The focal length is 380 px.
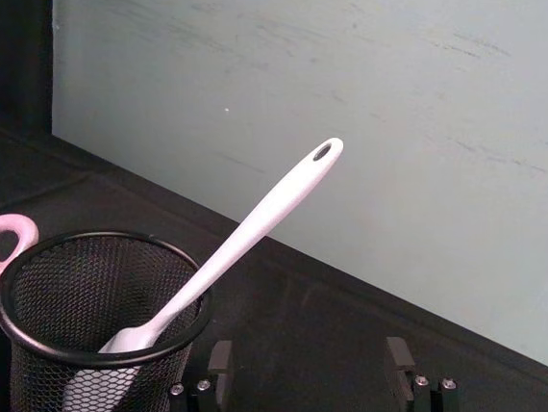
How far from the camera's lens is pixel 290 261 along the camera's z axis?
0.419 m

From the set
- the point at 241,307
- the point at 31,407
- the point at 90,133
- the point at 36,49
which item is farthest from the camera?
the point at 90,133

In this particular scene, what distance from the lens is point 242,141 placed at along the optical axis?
2.432ft

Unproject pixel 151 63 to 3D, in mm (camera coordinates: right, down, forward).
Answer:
(-237, -277, 740)

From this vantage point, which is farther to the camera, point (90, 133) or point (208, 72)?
point (90, 133)

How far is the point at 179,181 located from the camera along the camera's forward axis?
0.830m

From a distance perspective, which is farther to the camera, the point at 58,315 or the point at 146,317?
the point at 146,317

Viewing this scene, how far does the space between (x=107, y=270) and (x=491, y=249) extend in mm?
659

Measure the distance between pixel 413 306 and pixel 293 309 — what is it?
0.464 ft

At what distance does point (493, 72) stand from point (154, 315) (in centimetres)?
58.4

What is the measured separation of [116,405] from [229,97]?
2.045 feet

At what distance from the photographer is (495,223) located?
0.641 meters

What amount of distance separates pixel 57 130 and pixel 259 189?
1.663 ft

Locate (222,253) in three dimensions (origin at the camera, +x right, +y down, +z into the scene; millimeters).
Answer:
(-24, 23, 180)

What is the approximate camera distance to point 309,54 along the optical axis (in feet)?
2.088

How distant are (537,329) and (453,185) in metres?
0.331

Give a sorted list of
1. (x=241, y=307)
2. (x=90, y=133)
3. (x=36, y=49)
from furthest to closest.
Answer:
(x=90, y=133)
(x=36, y=49)
(x=241, y=307)

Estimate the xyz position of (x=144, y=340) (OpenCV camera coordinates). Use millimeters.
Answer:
(-66, 69, 194)

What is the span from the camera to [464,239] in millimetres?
670

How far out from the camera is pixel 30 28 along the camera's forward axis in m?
0.730

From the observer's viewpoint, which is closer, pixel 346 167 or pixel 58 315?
pixel 58 315

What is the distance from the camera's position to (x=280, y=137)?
2.334 feet

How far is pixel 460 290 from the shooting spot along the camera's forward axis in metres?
0.711
